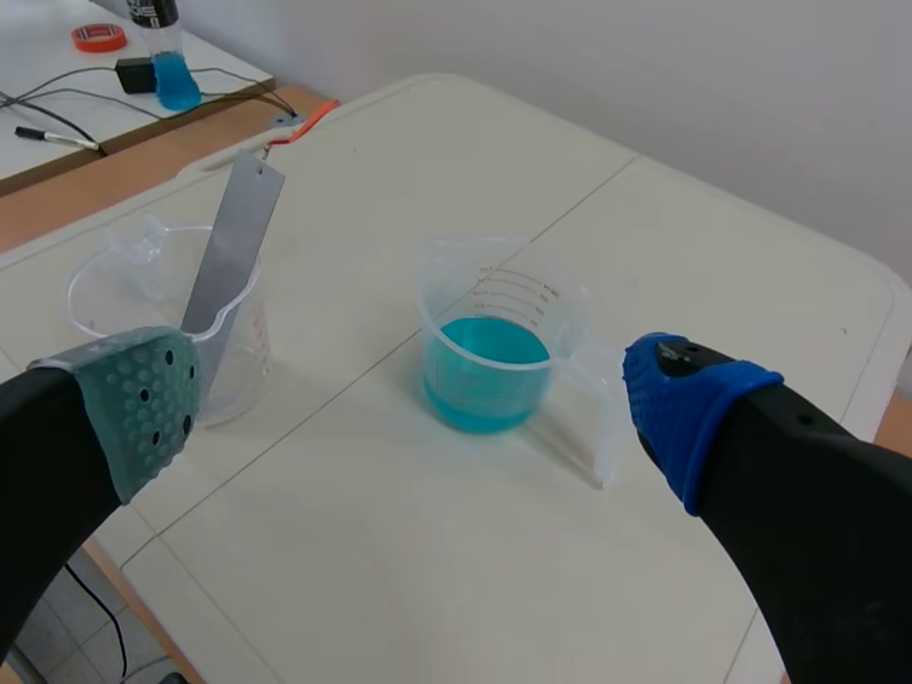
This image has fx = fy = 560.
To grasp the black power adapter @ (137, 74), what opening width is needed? 6.1 cm
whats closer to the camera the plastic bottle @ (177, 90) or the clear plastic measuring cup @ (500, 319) the clear plastic measuring cup
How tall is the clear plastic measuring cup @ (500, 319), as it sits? 8.4 cm
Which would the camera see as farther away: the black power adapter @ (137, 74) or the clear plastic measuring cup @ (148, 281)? the black power adapter
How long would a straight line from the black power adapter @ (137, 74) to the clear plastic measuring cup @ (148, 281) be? 83.6 cm
